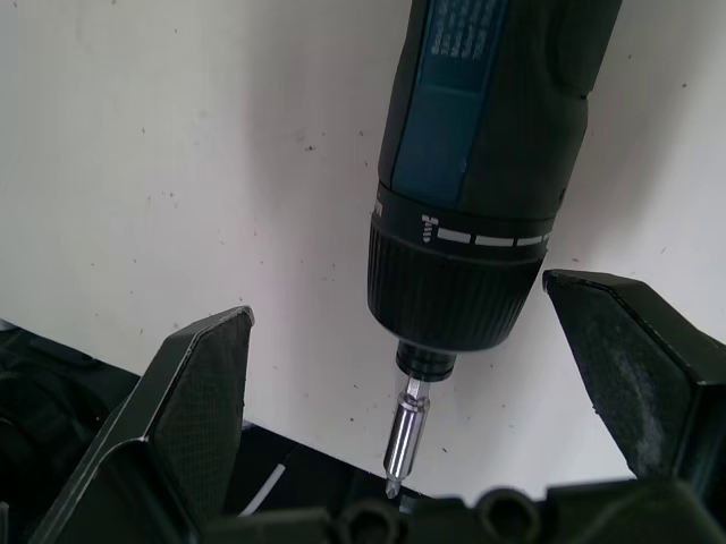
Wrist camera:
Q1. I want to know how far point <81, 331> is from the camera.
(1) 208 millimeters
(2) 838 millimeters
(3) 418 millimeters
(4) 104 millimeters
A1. 1

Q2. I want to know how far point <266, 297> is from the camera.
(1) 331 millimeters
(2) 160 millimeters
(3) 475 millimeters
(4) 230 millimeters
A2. 2

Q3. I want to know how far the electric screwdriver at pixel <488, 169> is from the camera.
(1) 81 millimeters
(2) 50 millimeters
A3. 1

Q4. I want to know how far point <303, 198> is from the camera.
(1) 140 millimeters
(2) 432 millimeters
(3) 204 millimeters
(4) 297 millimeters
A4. 1

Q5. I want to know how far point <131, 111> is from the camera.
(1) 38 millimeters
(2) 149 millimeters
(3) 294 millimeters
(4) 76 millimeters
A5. 2

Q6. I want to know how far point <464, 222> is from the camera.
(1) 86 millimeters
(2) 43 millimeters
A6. 1

